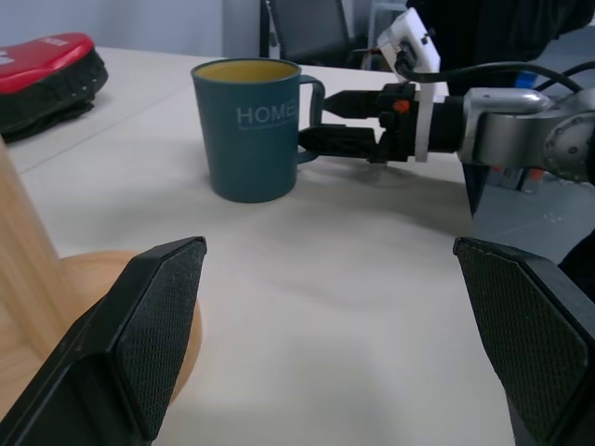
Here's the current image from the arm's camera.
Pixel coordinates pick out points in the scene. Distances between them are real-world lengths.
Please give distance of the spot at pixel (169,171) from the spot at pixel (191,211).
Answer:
0.073 m
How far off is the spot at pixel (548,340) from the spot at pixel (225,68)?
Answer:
0.282 m
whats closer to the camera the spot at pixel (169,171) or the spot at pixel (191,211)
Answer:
the spot at pixel (191,211)
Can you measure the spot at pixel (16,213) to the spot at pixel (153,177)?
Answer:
0.201 m
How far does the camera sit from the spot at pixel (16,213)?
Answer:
0.132 m
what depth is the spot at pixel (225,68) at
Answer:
0.285 m
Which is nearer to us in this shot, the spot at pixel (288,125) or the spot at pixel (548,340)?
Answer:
the spot at pixel (548,340)
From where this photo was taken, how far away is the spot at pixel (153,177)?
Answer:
0.328 m
